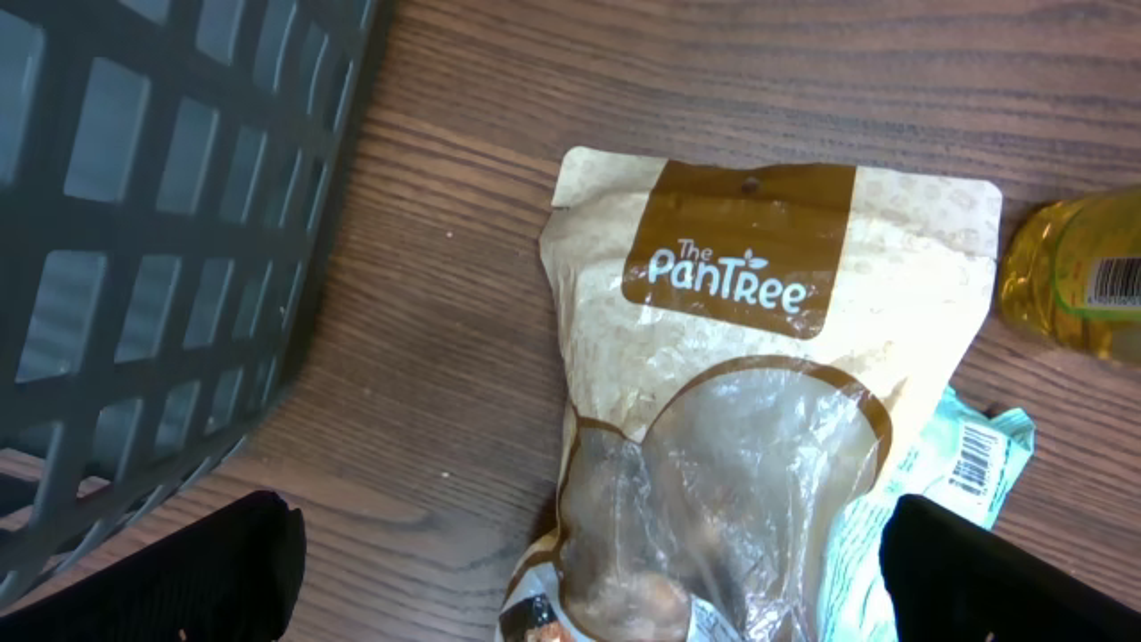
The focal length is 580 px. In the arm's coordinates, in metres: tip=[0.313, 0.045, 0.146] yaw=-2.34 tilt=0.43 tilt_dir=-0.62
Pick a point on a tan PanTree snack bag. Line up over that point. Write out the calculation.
Tan PanTree snack bag: pixel (774, 288)
Spot straight below the gripper: (590, 409)
Offset right in the picture ≈ 0.062 m
Offset up in the picture ≈ 0.043 m
Picture right, in the arm's axes = (cos(yaw), sin(yaw)) = (cos(-2.34), sin(-2.34)) = (-0.696, -0.718)
Picture up, in the arm's axes = (-sin(yaw), cos(yaw)) = (0.718, -0.696)
Move = offset right × picture right + offset up × picture up = 0.062 × (-0.696, -0.718) + 0.043 × (0.718, -0.696) = (-0.012, -0.074) m
Target = tip + move = (0.313, 0.045) + (-0.012, -0.074) = (0.301, -0.029) m
Length of the move = √((-0.012)² + (-0.074)²) = 0.075 m
Already lined up (within 0.02 m)? 0.075 ≥ 0.02, so no
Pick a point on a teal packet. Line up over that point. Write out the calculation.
Teal packet: pixel (960, 466)
Spot straight below the gripper: (590, 409)
Offset right in the picture ≈ 0.138 m
Offset up in the picture ≈ -0.022 m
Picture right, in the arm's axes = (cos(yaw), sin(yaw)) = (cos(-2.34), sin(-2.34)) = (-0.696, -0.718)
Picture up, in the arm's axes = (-sin(yaw), cos(yaw)) = (0.718, -0.696)
Move = offset right × picture right + offset up × picture up = 0.138 × (-0.696, -0.718) + (-0.022) × (0.718, -0.696) = (-0.112, -0.084) m
Target = tip + move = (0.313, 0.045) + (-0.112, -0.084) = (0.201, -0.039) m
Length of the move = √((-0.112)² + (-0.084)²) = 0.140 m
Already lined up (within 0.02 m)? 0.140 ≥ 0.02, so no
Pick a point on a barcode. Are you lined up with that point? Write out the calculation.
Barcode: pixel (1102, 296)
Spot straight below the gripper: (590, 409)
Offset right in the picture ≈ 0.165 m
Offset up in the picture ≈ 0.042 m
Picture right, in the arm's axes = (cos(yaw), sin(yaw)) = (cos(-2.34), sin(-2.34)) = (-0.696, -0.718)
Picture up, in the arm's axes = (-sin(yaw), cos(yaw)) = (0.718, -0.696)
Move = offset right × picture right + offset up × picture up = 0.165 × (-0.696, -0.718) + 0.042 × (0.718, -0.696) = (-0.085, -0.148) m
Target = tip + move = (0.313, 0.045) + (-0.085, -0.148) = (0.228, -0.103) m
Length of the move = √((-0.085)² + (-0.148)²) = 0.171 m
Lined up (within 0.02 m)? 0.171 ≥ 0.02, so no
